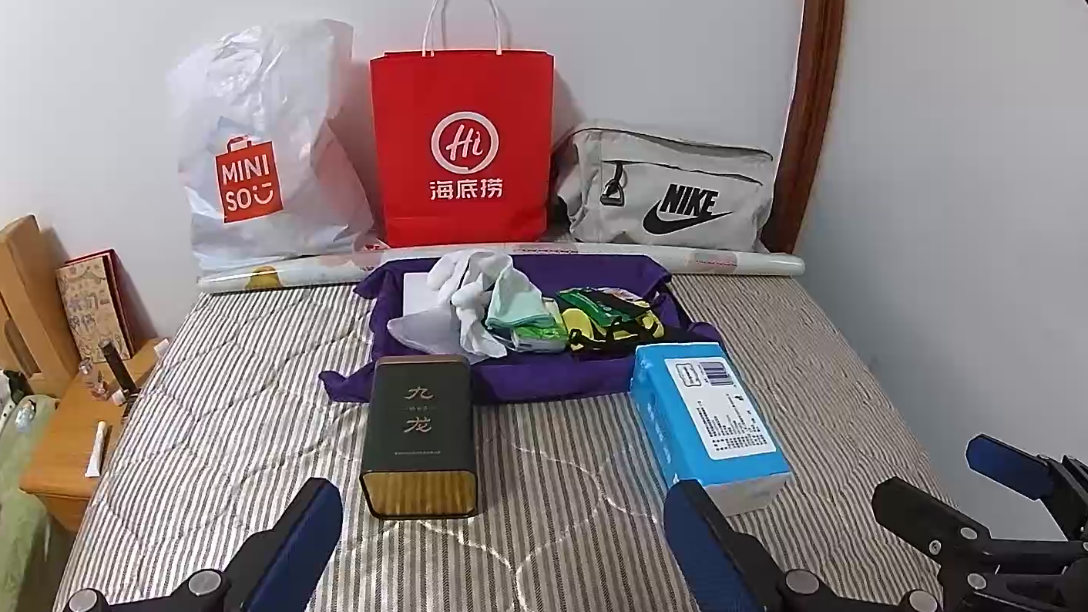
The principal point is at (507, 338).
Question: position of the blue tissue pack wrt camera, x right, y down, z forward, units millimetres?
Answer: [162, 49, 347]

Question: Relative to the camera, where is the paper roll? Axes are x right, y down, z forward; units are millimetres.
Answer: [341, -138, 627]

